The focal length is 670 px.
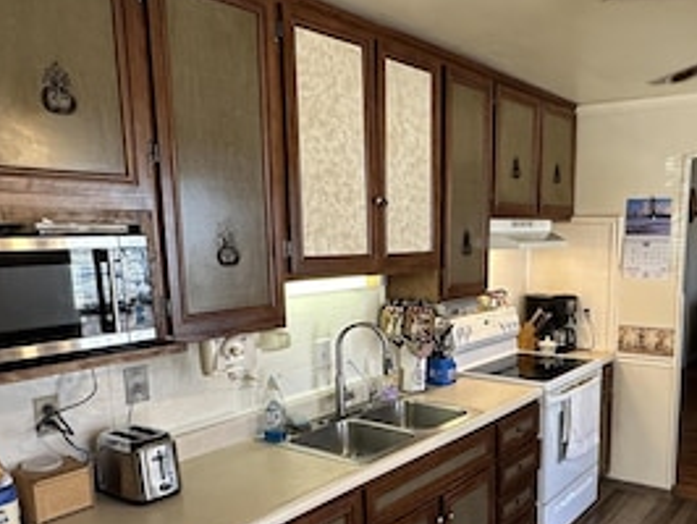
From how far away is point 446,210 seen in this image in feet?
9.54

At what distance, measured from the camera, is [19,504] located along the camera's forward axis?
181 centimetres

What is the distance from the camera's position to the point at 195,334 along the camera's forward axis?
1996 mm

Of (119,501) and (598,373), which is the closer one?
(119,501)

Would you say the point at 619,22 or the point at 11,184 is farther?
the point at 619,22

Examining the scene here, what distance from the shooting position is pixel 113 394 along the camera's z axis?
7.11ft

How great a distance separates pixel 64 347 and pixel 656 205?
3162 millimetres

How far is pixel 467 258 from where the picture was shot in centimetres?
308

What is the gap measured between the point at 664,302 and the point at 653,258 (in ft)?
0.88

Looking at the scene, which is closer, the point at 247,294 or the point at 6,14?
the point at 6,14

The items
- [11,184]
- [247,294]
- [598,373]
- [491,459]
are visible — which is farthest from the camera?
[598,373]

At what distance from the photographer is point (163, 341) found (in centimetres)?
193

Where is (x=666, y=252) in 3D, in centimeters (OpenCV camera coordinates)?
(186, -5, 361)

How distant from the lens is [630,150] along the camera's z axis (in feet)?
12.3

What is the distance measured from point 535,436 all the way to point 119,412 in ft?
5.94

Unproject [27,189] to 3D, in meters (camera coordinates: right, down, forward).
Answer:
(-0.69, -0.14, 1.71)

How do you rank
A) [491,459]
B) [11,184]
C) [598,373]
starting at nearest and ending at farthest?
[11,184]
[491,459]
[598,373]

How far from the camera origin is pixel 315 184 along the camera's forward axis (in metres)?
2.36

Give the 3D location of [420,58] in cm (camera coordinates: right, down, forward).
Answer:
(32, -78, 277)

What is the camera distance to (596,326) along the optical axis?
12.7 ft

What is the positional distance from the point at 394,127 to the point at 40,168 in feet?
4.31

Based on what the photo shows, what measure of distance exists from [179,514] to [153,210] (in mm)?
809

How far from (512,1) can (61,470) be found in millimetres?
1943
